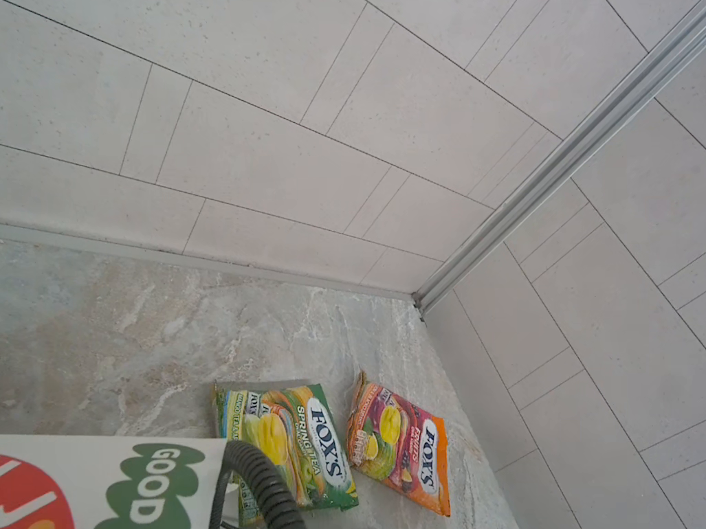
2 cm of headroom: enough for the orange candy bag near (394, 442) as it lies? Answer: No.
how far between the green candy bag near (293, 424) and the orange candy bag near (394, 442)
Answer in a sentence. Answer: The distance from the green candy bag near (293, 424) to the orange candy bag near (394, 442) is 13.8 cm.
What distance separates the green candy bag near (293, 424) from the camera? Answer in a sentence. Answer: The camera sees the green candy bag near (293, 424) at a depth of 48.6 cm.
